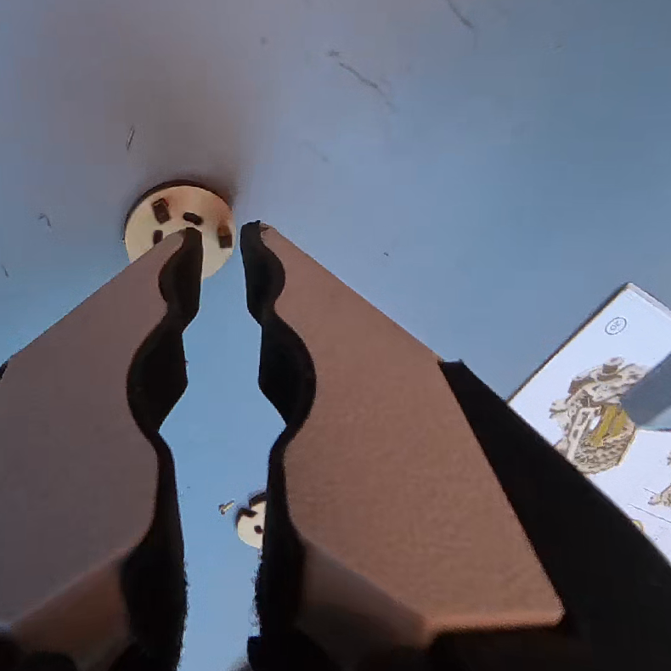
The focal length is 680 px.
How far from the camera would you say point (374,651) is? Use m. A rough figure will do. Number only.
0.07
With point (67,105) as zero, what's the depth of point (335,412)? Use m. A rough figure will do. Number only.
-0.04
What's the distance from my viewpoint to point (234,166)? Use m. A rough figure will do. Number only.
0.15
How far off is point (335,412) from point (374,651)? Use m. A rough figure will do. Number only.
0.03
